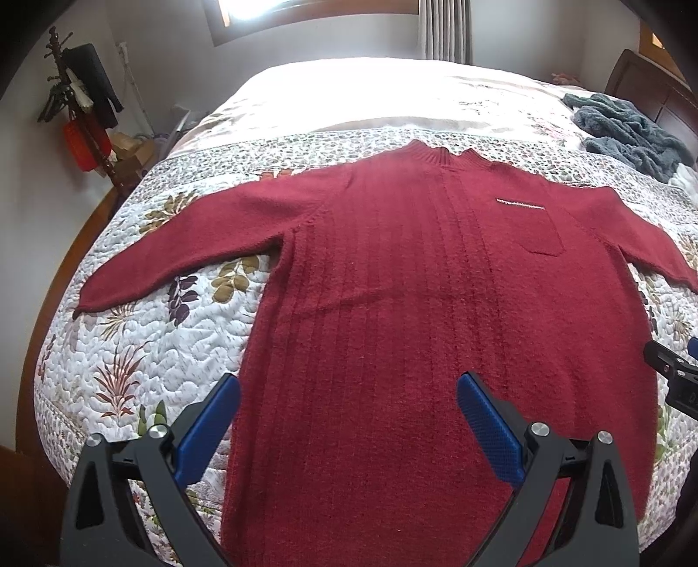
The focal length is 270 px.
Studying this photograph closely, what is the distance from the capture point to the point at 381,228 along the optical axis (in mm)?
297

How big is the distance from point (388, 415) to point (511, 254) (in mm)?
221

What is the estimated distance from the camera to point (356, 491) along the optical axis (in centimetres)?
16.0

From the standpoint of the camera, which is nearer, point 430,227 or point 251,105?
point 430,227

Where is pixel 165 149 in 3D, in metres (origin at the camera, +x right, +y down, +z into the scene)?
(-1.415, -1.133, 1.472)

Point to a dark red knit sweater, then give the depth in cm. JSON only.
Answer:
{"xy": [436, 297], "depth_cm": 24.3}

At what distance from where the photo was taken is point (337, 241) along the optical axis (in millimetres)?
289

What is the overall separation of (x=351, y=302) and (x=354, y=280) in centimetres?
2.4

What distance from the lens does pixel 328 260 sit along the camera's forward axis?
0.28m

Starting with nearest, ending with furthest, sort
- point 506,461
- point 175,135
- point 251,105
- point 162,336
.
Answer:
point 506,461, point 162,336, point 251,105, point 175,135

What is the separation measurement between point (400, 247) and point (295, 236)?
116 mm

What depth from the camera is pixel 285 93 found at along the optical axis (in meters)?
0.70

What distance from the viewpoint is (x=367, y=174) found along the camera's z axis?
0.37 meters

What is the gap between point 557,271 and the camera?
0.25 metres

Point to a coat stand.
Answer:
[90, 137]

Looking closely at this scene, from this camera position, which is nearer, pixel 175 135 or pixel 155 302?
pixel 155 302

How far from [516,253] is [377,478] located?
27.2cm

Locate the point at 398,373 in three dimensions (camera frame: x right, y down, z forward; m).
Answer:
(0.039, 0.061, 0.206)

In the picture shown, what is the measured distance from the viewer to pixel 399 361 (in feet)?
0.69
